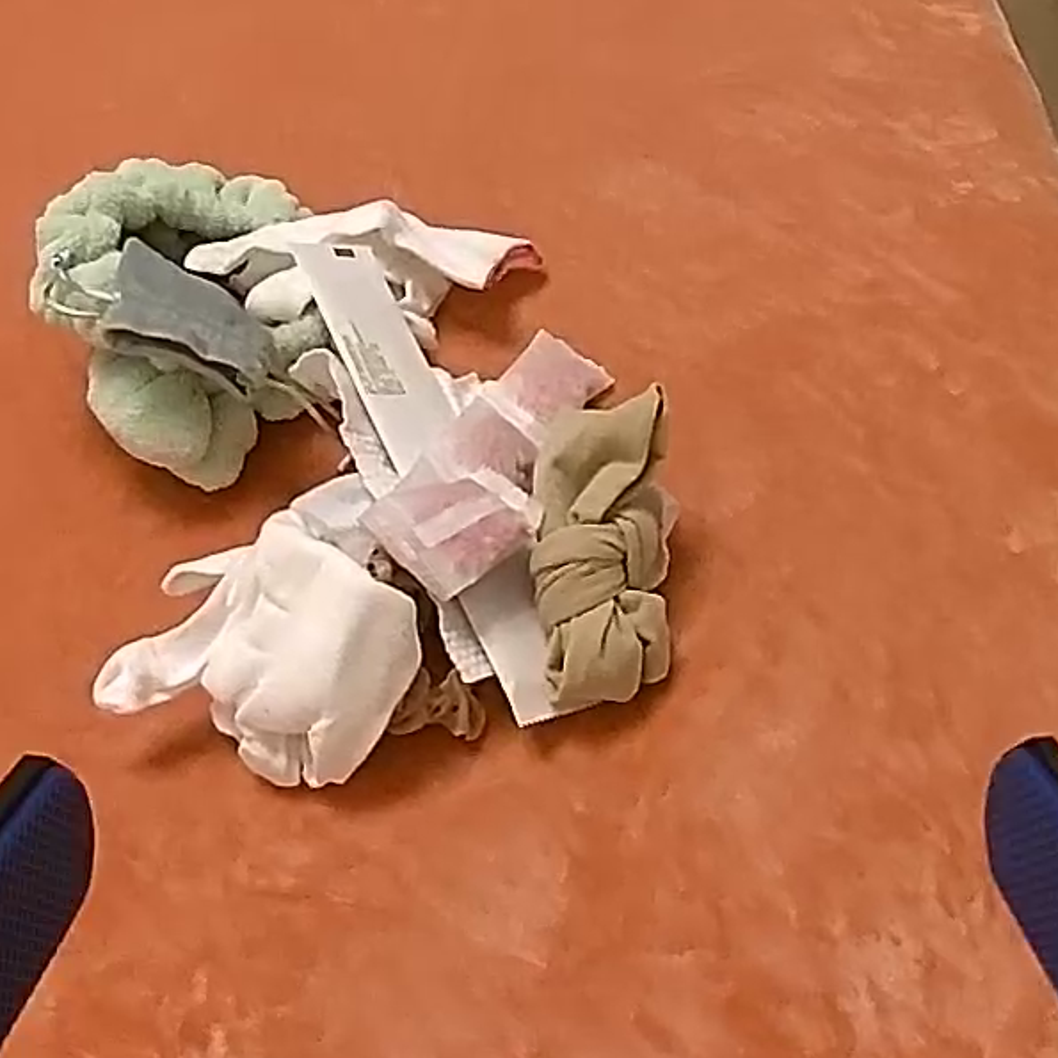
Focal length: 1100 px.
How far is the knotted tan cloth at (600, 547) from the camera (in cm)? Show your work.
Real size ~ 10.0 cm
Edges: (600, 411), (600, 703)
Size in the image = 703 - 411 = 292 px
Distance = focal length * real size / size in the image = 1100 * 10.0 / 292 = 37.7 cm
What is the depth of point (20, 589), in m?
0.435
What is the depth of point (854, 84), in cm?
61.6
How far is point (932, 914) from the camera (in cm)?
31.4
